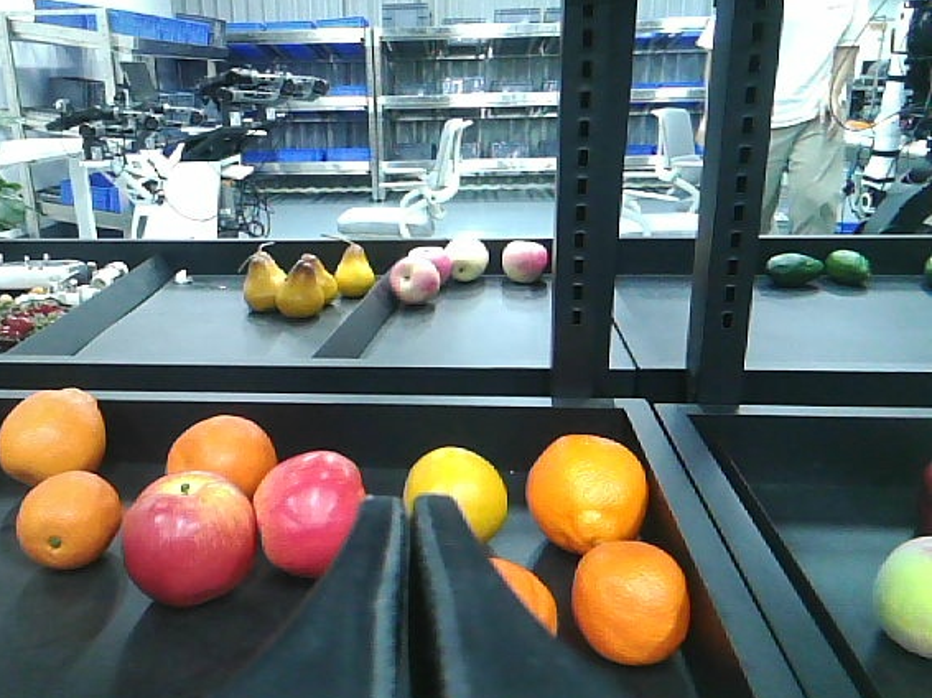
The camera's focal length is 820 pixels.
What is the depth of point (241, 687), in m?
0.07
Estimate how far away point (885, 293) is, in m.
1.37
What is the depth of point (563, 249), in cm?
75.0
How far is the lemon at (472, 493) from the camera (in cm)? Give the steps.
True size ≈ 8.2 cm
Opposite edges: (410, 468), (508, 508)
Size in the image = √((508 − 410)² + (508 − 468)²) = 106 px
Distance = focal length × true size / size in the image = 820 × 8.2 / 106 = 63.4 cm
